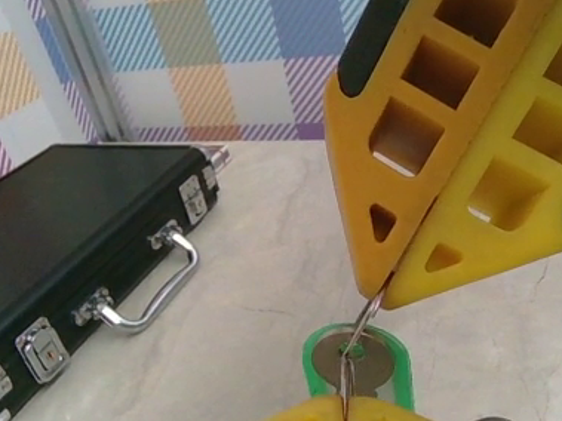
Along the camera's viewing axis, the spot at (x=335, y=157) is 9.9 cm out.
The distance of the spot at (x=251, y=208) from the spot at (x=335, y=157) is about 48.7 cm.
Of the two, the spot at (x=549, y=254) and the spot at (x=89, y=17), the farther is the spot at (x=89, y=17).
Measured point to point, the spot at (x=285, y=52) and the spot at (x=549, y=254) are 68.2 cm apart.
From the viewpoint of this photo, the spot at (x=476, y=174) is 9.4 cm away.
